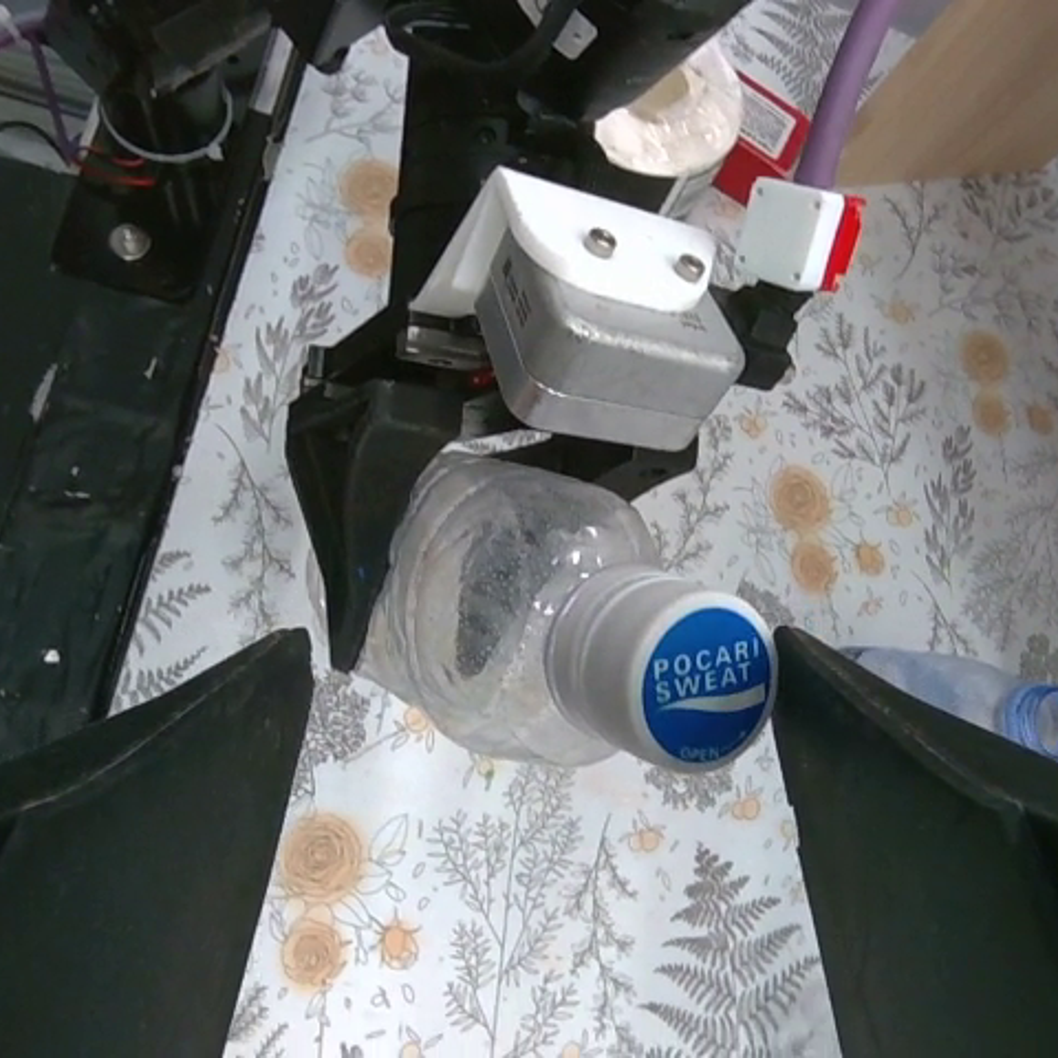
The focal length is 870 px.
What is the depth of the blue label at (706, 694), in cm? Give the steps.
Actual size ≈ 2.3 cm
Endpoints: (706, 611), (706, 759)
Size in pixels = 759 - 611 = 148 px
Depth = focal length × actual size / size in pixels = 870 × 2.3 / 148 = 13.5 cm
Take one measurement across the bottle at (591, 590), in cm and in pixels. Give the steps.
Actual size ≈ 5.5 cm
Endpoints: (546, 761), (616, 497)
Size in pixels = √((616 - 546)² + (761 - 497)²) = 273 px
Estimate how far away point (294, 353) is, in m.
0.457
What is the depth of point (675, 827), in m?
0.449
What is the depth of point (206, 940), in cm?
10.5
